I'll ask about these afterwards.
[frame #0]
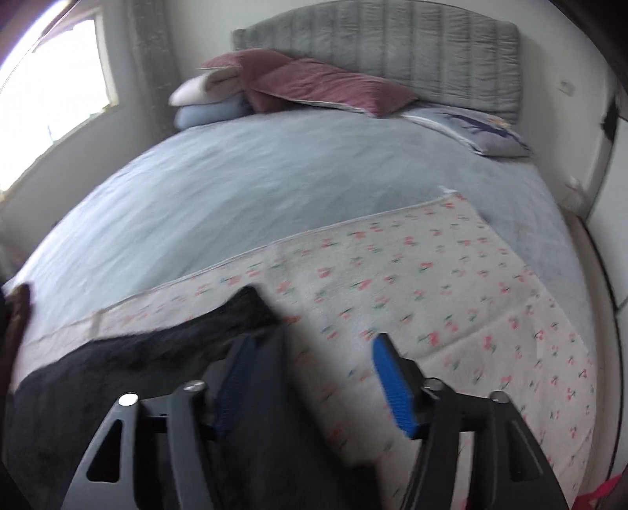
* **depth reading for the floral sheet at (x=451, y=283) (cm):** 23
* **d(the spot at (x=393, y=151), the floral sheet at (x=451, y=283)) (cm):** 37
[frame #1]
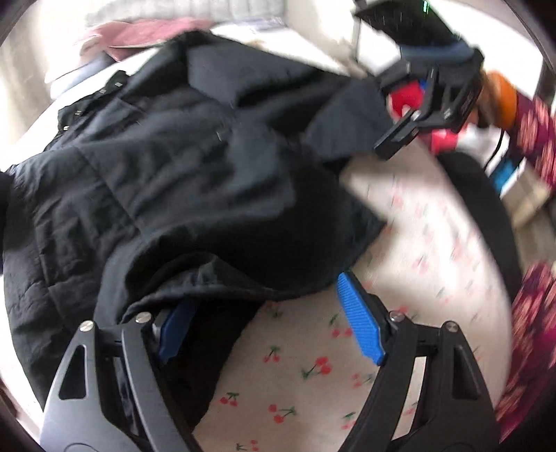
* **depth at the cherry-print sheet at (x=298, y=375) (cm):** 11
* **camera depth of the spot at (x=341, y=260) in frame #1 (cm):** 16
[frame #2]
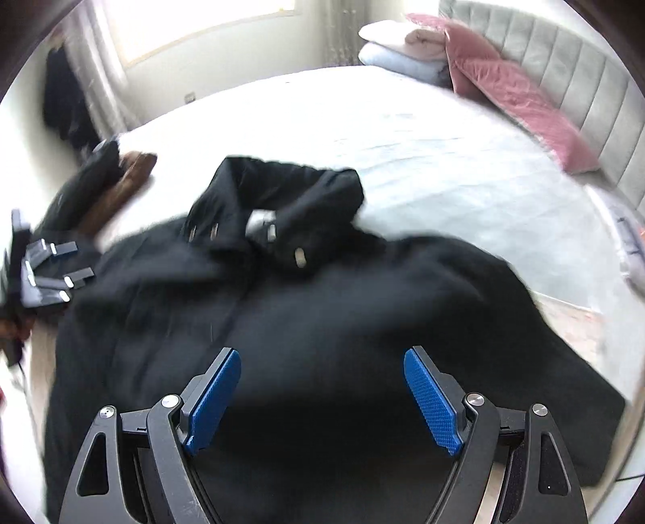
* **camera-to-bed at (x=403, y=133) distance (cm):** 51
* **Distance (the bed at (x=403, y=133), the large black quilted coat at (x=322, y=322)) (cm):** 53
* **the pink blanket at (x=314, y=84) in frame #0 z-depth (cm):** 80
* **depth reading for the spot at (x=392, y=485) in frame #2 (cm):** 15
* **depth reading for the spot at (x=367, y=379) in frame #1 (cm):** 10
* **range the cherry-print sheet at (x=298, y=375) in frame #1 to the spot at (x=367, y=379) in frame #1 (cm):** 5
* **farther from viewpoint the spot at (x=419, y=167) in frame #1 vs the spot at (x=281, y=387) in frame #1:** spot at (x=419, y=167) in frame #1
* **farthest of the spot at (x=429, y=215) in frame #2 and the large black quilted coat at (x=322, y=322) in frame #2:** spot at (x=429, y=215) in frame #2
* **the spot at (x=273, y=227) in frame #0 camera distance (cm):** 32
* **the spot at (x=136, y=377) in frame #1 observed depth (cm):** 4
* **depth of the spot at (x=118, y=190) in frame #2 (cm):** 42
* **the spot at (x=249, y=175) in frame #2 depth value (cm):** 32
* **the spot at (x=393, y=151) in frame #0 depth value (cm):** 47
